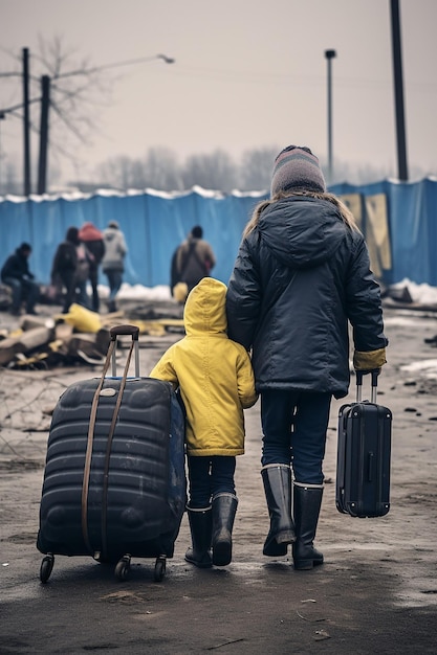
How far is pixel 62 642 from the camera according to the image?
14.1 feet

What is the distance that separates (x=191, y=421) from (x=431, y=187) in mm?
21652

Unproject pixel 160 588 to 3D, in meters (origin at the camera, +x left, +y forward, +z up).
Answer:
(0.22, 5.13, -0.99)

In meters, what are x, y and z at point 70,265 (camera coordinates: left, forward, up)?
(2.65, 24.39, 1.12)

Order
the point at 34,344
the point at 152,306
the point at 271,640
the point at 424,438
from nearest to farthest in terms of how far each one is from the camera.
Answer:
the point at 271,640, the point at 424,438, the point at 34,344, the point at 152,306

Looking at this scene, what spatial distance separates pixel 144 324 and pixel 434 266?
26.4ft

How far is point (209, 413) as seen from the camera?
5.56 meters

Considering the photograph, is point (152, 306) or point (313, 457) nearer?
point (313, 457)

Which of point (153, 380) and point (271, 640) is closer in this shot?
point (271, 640)

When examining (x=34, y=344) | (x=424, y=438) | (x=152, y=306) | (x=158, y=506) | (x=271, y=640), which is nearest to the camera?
(x=271, y=640)

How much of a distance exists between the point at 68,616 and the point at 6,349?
1098 cm

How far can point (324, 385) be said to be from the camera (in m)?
5.57

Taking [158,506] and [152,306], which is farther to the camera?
[152,306]

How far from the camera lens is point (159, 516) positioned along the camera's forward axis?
514 cm

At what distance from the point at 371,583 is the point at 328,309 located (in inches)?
45.9

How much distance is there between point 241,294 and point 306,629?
5.51ft

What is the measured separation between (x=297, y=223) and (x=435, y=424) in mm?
5226

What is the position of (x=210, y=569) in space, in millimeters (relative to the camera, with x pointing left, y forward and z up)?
(34, 5531, -988)

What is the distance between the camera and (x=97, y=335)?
1639 cm

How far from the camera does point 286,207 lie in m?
5.71

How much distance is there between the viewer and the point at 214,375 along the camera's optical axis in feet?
18.4

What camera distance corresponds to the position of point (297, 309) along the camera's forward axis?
563cm

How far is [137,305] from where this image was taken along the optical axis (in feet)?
96.3
